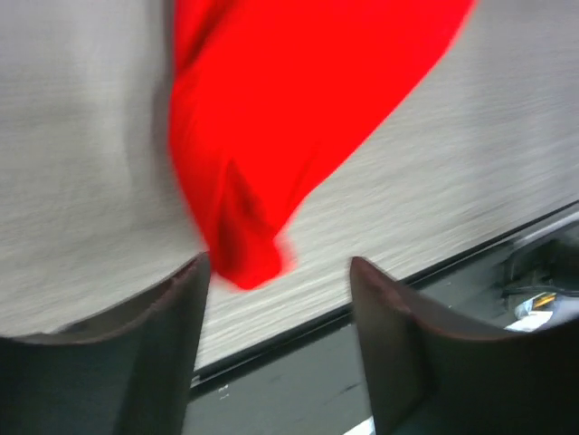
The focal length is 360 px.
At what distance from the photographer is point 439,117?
287 mm

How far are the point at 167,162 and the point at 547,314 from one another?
1.584 feet

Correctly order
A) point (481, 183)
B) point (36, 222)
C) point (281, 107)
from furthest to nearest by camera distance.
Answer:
point (481, 183), point (281, 107), point (36, 222)

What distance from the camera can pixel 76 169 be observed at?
169 millimetres

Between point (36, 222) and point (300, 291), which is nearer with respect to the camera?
point (36, 222)

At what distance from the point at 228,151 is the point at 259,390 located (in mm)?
169

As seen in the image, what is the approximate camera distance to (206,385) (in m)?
0.231

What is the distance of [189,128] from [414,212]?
7.85 inches

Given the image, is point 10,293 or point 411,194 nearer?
point 10,293

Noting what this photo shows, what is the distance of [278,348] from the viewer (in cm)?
25.7

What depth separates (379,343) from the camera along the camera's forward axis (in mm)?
107

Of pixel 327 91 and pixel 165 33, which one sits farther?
pixel 327 91

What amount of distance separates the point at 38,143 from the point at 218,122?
0.083m

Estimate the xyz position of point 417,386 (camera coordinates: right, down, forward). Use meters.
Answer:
(0.028, 0.037, 0.077)

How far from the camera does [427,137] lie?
0.936 ft

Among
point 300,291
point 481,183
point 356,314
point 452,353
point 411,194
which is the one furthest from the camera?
point 481,183

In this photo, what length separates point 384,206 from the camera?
27.7cm

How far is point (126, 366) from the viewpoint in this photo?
0.070 meters

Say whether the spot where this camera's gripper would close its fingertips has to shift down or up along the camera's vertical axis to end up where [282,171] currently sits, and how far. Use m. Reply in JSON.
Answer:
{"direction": "up", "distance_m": 0.047}

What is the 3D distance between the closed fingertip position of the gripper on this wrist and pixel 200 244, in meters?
0.078

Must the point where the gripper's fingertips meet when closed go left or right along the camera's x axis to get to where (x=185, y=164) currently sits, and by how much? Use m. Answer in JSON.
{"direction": "left", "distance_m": 0.051}

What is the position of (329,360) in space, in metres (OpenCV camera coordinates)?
(0.031, 0.111, 0.280)

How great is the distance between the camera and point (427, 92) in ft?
0.899

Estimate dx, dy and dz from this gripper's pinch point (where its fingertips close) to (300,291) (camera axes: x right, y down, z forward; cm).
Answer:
(1.1, 3.3, 10.5)

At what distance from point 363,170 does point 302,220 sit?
0.197 ft

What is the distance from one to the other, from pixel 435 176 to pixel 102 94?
0.252m

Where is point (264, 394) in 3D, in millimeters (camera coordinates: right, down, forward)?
(-19, 126, 254)
